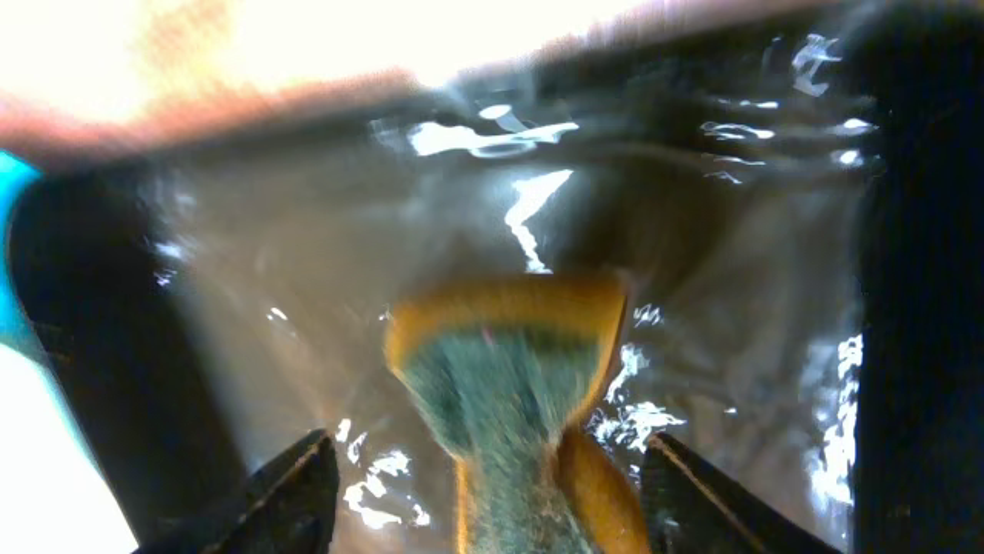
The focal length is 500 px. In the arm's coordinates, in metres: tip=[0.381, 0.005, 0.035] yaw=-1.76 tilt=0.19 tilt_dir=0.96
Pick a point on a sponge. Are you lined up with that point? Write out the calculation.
Sponge: at (515, 362)
Going straight down, the gripper lands at: (514, 351)
Gap right in the image: about 0.004 m
Gap up in the image: about 0.013 m (measured in the arm's xy plane; from this camera angle, the point appears below the landing spot)
Image right, in the arm's axes = (cos(yaw), sin(yaw)) = (cos(-1.76), sin(-1.76)) = (-0.188, -0.982)
Image up, in the arm's axes = (-sin(yaw), cos(yaw)) = (0.982, -0.188)
Move = gap right * image right + gap up * image up = 0.004 * (-0.188, -0.982) + 0.013 * (0.982, -0.188) = (0.012, -0.006) m
Target = tip + move = (0.381, 0.005) + (0.012, -0.006) = (0.393, -0.001) m
Distance to move = sqrt(0.012^2 + (-0.006)^2) = 0.013 m
Lined up (within 0.02 m)? 0.013 < 0.02, so yes
